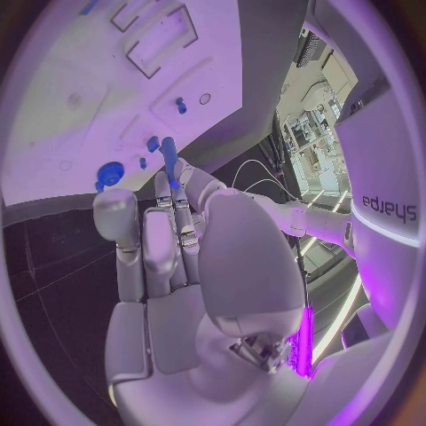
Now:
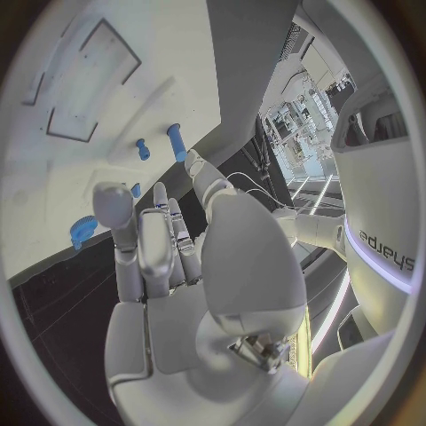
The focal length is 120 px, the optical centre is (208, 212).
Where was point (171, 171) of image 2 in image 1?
[195, 144]
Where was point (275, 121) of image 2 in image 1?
[294, 128]
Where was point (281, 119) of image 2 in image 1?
[300, 127]
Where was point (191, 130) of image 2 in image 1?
[218, 105]
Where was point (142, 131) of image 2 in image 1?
[183, 91]
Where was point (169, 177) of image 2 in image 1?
[192, 150]
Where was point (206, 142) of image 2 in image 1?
[228, 124]
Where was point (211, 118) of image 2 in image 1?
[235, 101]
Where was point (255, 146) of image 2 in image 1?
[271, 144]
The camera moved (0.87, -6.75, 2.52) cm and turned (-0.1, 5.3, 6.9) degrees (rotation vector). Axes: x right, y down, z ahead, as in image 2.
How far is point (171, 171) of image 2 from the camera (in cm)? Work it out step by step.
In image 1: (195, 144)
Lens distortion: too large to triangulate
Depth ≈ 30.4 cm
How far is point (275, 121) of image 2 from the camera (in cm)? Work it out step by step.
In image 1: (294, 128)
Lens distortion: too large to triangulate
Depth ≈ 260.8 cm
